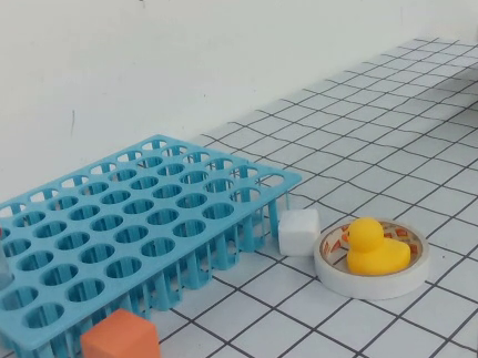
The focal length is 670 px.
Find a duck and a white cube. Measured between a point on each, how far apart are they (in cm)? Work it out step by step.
Duck: pixel (375, 255), depth ≈ 52.6 cm
White cube: pixel (298, 231), depth ≈ 56.6 cm
Gap across the image ≈ 6.0 cm
Depth gap = 56.6 − 52.6 = 4.0 cm
Straight-line distance = √(gap across the image² + depth gap²) = √(6.0² + 4.0²) = 7.2 cm
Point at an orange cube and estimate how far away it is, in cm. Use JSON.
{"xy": [121, 347], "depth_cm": 43.4}
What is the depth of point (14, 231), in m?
0.562
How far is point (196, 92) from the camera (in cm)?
83.0
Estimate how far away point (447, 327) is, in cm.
47.5
